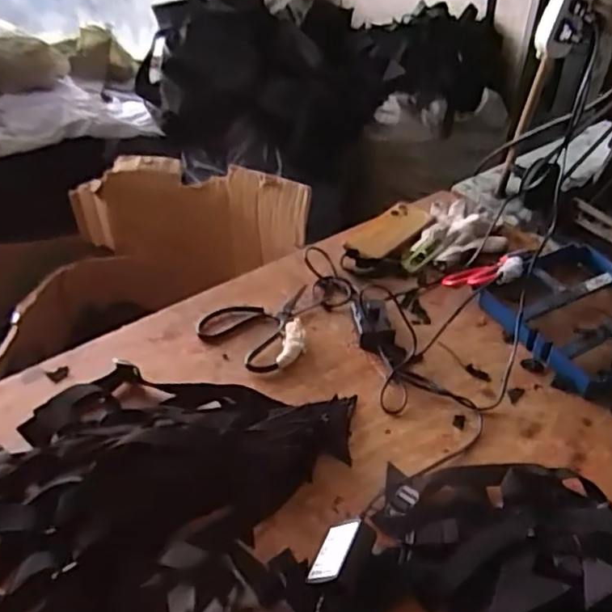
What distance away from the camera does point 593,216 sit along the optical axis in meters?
0.98

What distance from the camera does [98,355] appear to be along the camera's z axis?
0.79 meters

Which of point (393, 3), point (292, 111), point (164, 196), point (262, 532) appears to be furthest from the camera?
point (393, 3)

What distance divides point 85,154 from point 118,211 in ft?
0.81

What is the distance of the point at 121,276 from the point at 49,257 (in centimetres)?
25.7

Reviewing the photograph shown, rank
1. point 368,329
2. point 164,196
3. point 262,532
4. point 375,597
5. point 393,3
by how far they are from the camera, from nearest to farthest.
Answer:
point 375,597 < point 262,532 < point 368,329 < point 164,196 < point 393,3

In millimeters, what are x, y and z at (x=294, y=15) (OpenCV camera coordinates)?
(-17, -794, 1898)

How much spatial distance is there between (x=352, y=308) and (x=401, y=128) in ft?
2.80

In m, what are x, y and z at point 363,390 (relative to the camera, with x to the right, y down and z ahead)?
(0.070, 0.102, 0.743)

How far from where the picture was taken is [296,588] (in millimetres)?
541

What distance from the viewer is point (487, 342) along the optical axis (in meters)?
0.81

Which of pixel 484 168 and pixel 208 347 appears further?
pixel 484 168

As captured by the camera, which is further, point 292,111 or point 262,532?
point 292,111

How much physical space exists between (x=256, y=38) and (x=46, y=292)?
29.13 inches

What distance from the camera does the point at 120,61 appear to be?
198.0 cm

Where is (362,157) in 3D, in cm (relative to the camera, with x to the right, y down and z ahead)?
(14.6, -35.6, 159.1)

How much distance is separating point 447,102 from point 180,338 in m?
1.10

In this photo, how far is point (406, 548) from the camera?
574 mm

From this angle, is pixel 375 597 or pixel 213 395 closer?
pixel 375 597

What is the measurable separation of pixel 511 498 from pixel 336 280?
406 millimetres

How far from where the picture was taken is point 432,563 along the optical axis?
561 millimetres

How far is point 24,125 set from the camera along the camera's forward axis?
1570 mm

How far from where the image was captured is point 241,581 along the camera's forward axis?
0.53 m
